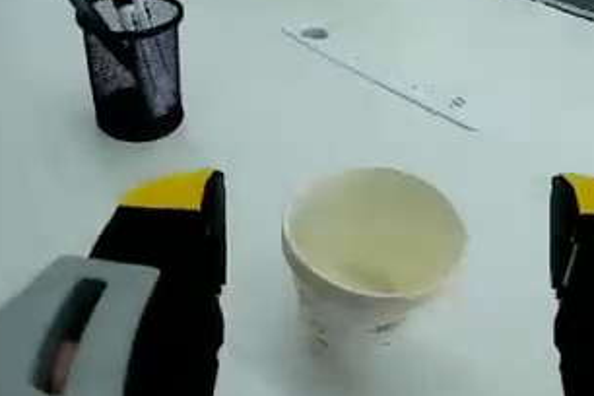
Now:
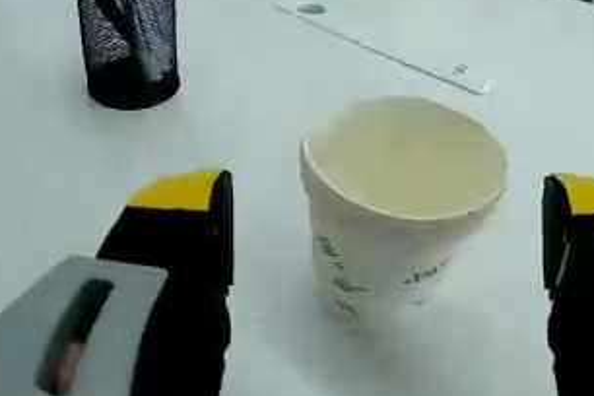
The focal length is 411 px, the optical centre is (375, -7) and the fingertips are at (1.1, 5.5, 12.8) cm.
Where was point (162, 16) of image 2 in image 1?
[166, 53]
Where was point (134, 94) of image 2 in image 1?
[141, 127]
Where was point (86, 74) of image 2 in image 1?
[94, 105]
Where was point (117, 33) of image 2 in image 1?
[123, 67]
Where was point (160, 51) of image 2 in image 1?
[164, 86]
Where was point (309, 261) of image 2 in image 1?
[295, 300]
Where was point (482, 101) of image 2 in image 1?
[476, 137]
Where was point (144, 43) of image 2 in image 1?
[149, 79]
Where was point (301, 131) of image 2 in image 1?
[289, 191]
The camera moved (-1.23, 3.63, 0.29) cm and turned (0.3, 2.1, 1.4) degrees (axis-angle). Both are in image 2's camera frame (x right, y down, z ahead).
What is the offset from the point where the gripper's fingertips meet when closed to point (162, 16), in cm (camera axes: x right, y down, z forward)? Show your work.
Same point in image 1: (166, 53)
Lens distortion: too large to triangulate
Estimated depth ≈ 26.0 cm
Right of the camera ≈ -15.0 cm
Down from the camera ≈ 1.6 cm
From the fingertips = (right, down, depth) − fingertips = (-15.0, 1.6, 26.0) − (1.1, 5.5, 12.8) = (-16.1, -3.9, 13.2) cm
Would closing now pinch that exact spot? no
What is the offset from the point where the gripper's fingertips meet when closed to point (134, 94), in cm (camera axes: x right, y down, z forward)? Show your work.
Same point in image 1: (141, 127)
Lens distortion: too large to triangulate
Estimated depth ≈ 25.3 cm
Right of the camera ≈ -17.4 cm
Down from the camera ≈ 7.2 cm
From the fingertips = (right, down, depth) − fingertips = (-17.4, 7.2, 25.3) − (1.1, 5.5, 12.8) = (-18.5, 1.7, 12.5) cm
Would closing now pinch that exact spot? no
